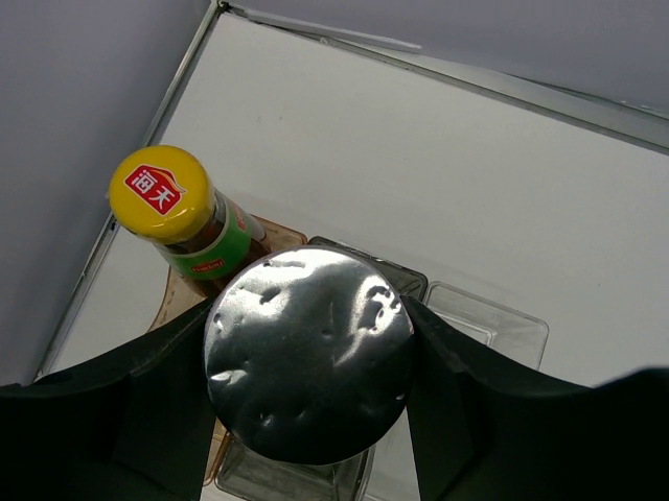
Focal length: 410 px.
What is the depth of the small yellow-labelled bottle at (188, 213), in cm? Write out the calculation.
Actual size ≈ 2.8 cm
Edges: (156, 246), (214, 188)
Size in pixels = √((214 - 156)² + (246 - 188)²) = 82 px
Depth = focal length · actual size / size in pixels = 410 · 2.8 / 82 = 14.0 cm
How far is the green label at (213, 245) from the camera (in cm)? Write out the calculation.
Actual size ≈ 4.0 cm
Edges: (182, 274), (248, 215)
Size in pixels = √((248 - 182)² + (274 - 215)²) = 89 px
Depth = focal length · actual size / size in pixels = 410 · 4.0 / 89 = 18.4 cm
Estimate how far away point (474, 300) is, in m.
0.318
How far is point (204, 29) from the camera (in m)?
0.387
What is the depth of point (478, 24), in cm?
34.0
